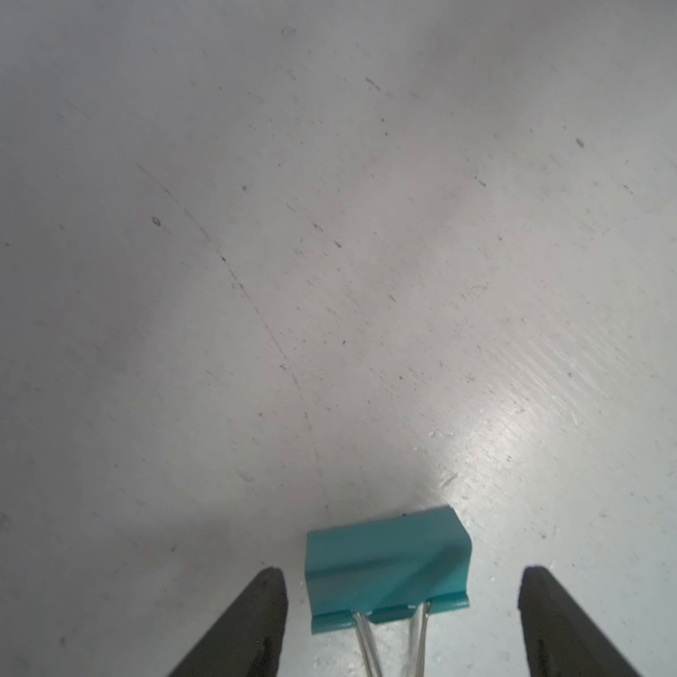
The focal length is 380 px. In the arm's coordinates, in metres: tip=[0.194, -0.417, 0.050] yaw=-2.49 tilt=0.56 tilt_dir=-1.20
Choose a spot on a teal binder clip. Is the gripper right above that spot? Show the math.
Teal binder clip: pixel (385, 562)
Spot straight below the gripper: (378, 559)
Error right in the image ≈ 0.002 m
Error up in the image ≈ -0.001 m
Image right, in the arm's axes = (cos(yaw), sin(yaw)) = (cos(-2.49), sin(-2.49)) = (-0.795, -0.606)
Image up, in the arm's axes = (-sin(yaw), cos(yaw)) = (0.606, -0.795)
Move = error right * image right + error up * image up = 0.002 * (-0.795, -0.606) + (-0.001) * (0.606, -0.795) = (-0.002, 0.000) m
Goal = tip + move = (0.194, -0.417) + (-0.002, 0.000) = (0.192, -0.417) m
Distance to move = sqrt((-0.002)^2 + 0.000^2) = 0.002 m
Lined up (within 0.02 m)? 0.002 < 0.02, so yes
